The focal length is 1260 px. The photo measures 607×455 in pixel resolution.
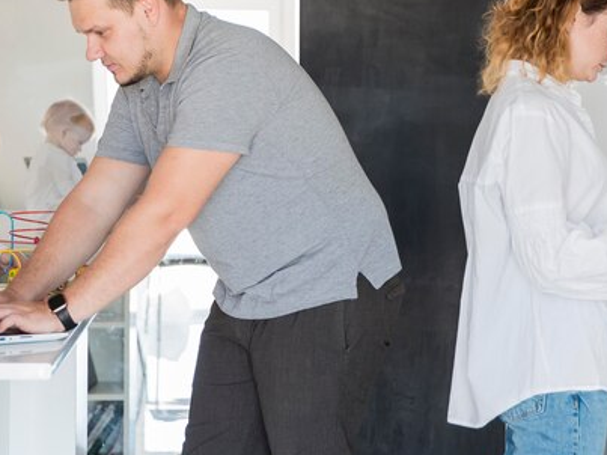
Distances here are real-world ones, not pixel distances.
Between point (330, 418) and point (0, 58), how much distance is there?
6.42ft

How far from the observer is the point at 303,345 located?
2.34 meters

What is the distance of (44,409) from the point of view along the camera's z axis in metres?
3.20

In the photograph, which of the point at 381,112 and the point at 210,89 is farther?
the point at 381,112

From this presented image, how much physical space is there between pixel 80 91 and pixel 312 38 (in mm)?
712

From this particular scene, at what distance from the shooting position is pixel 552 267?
213cm

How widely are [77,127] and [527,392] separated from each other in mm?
2004

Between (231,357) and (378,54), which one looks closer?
(231,357)

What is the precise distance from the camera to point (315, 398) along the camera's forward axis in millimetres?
2339

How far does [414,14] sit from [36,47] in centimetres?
114

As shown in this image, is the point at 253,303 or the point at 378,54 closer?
the point at 253,303

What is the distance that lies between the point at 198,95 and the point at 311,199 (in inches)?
11.8

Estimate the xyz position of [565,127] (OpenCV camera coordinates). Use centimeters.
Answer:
(46, -18, 219)

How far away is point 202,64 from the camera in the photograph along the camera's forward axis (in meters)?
2.27

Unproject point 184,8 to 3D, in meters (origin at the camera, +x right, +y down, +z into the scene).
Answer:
(-0.23, -0.42, 2.40)

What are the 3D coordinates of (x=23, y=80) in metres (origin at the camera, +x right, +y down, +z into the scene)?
(-0.84, -0.44, 3.80)

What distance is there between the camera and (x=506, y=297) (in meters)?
2.25

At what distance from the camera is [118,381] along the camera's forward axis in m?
4.01

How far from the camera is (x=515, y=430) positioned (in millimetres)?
2258

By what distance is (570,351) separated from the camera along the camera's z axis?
7.18 feet

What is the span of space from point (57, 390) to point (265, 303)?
1060 mm
